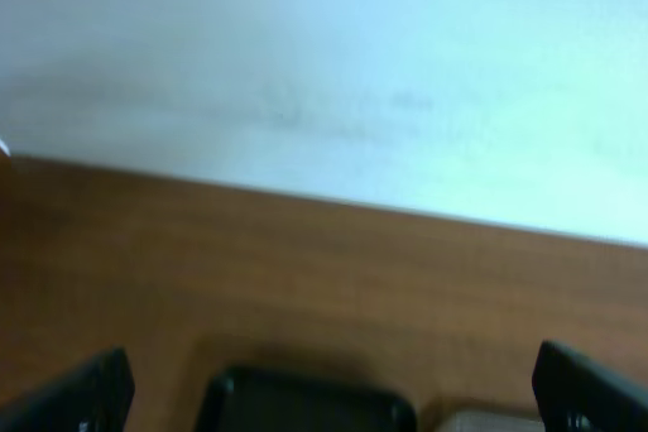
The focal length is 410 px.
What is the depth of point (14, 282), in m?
0.453
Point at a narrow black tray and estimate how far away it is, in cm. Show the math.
Position in the image: (268, 408)
Opposite edges: (202, 406), (411, 406)
Span in pixels = 411 - 202 = 209 px
Actual span ≈ 18.8 cm
Distance = focal length * actual span / span in pixels = 410 * 18.8 / 209 = 36.9 cm
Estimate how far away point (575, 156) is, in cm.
40.0
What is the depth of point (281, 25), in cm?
33.7
